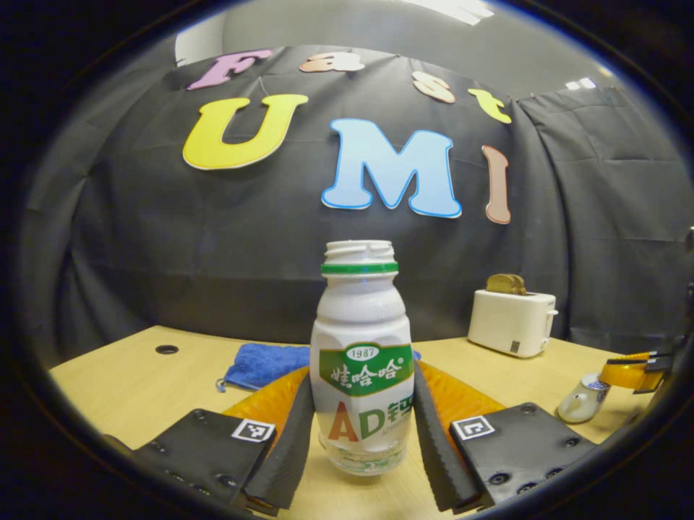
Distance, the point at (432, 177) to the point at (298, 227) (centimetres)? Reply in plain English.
37.5 centimetres or so.
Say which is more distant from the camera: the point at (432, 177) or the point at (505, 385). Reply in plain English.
The farther one is the point at (432, 177).
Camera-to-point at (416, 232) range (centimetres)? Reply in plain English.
Roughly 53.5 centimetres.
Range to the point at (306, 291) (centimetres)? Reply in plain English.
About 49.9 centimetres from the camera.
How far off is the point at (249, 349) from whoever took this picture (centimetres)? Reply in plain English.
The depth is 37.7 centimetres.
